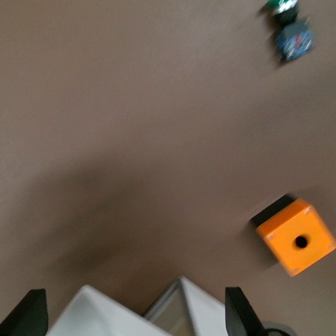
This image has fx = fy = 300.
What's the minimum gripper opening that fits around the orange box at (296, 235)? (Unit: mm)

79 mm

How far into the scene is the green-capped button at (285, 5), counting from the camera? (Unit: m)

0.370 m

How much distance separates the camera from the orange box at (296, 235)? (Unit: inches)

16.1 in

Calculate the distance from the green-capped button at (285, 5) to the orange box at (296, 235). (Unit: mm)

294 mm

